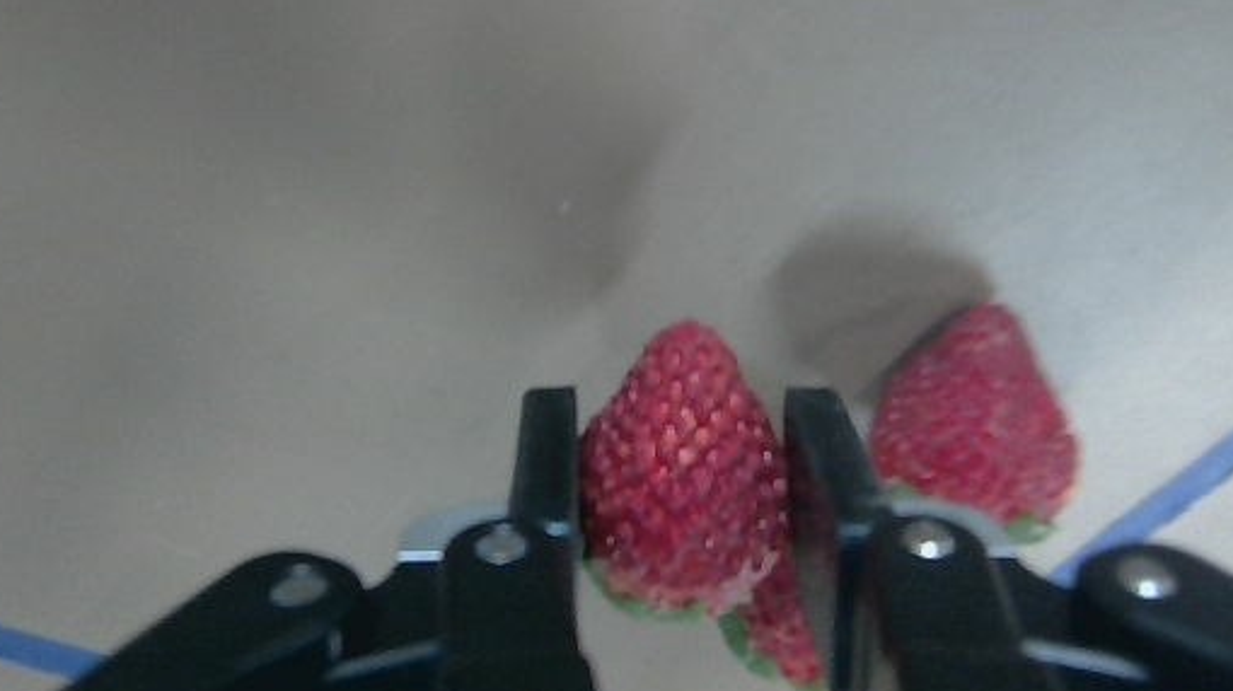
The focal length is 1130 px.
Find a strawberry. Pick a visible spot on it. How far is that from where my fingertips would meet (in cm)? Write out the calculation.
Where the fingertips would meet: pixel (683, 457), depth ≈ 15.9 cm
Strawberry: pixel (682, 489), depth ≈ 14.8 cm
Ahead = object depth - fingertip depth = 14.8 - 15.9 = -1.1 cm
Right of the fingertips ≈ -0.1 cm
Down from the fingertips ≈ 0.1 cm
Straight-line distance = sqrt(ahead^2 + right^2 + down^2) = sqrt((-1.1)^2 + (-0.1)^2 + 0.1^2) = 1.1 cm
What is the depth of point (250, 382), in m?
0.179
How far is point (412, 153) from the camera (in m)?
0.159
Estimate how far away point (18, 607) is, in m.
0.203
